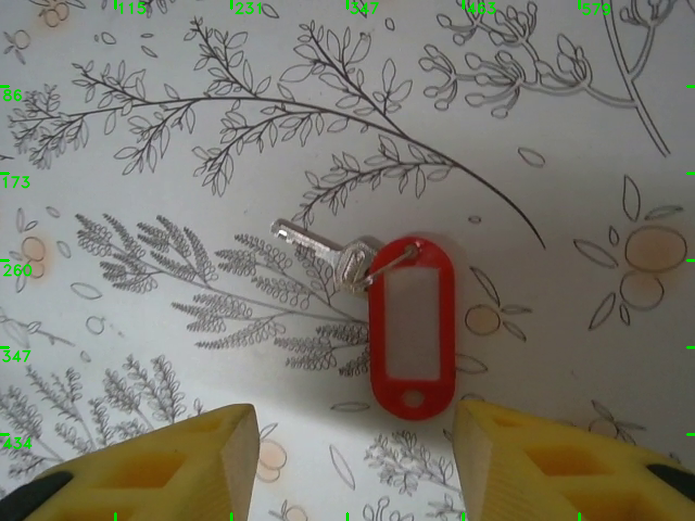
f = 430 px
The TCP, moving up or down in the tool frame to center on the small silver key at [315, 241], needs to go 2.8 cm up.
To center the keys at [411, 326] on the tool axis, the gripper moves 1.5 cm right and 0.9 cm up.
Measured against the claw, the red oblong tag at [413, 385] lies right.
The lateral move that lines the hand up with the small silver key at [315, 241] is 1.0 cm left.
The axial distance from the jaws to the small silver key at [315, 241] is 3.7 cm.
